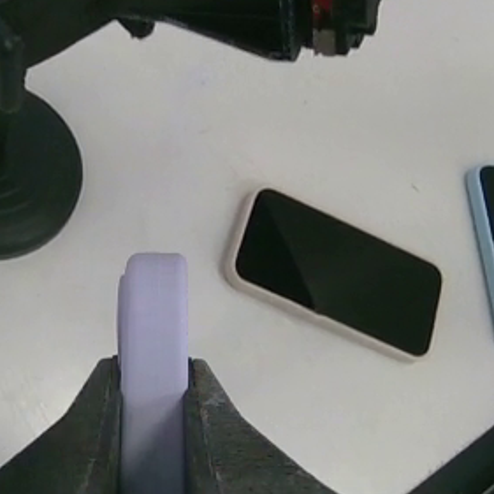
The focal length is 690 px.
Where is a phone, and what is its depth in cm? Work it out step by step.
Location: (310, 264)
Edge pixels: (237, 231), (435, 319)
Span in the image = √((435 - 237)² + (319 - 231)²) = 217 px
True span ≈ 14.9 cm
Distance from the camera = focal length · true span / span in the image = 690 · 14.9 / 217 = 47.4 cm
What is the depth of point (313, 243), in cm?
45.2
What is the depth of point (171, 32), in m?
0.476
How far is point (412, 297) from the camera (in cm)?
46.4
